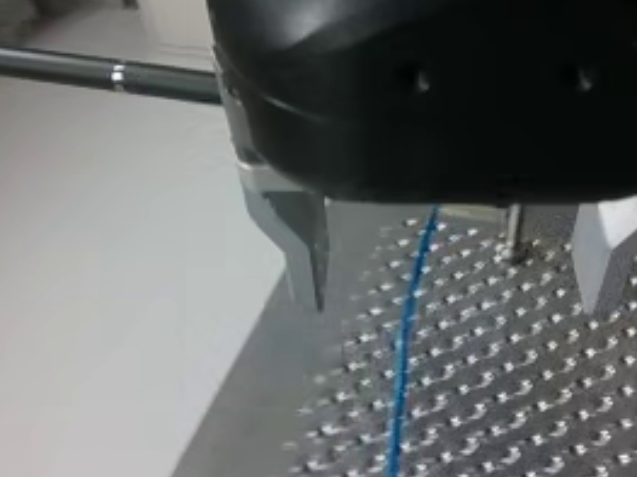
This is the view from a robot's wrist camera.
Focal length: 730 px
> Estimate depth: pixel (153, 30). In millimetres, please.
Around 2105 mm.
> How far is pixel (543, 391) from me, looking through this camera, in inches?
Maybe 14.4 in.
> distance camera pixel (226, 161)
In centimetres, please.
177.4 cm.
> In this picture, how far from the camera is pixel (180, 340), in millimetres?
Around 1394 mm.
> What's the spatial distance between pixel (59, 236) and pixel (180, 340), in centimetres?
They're about 43.0 cm apart.
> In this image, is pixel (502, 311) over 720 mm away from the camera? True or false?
False
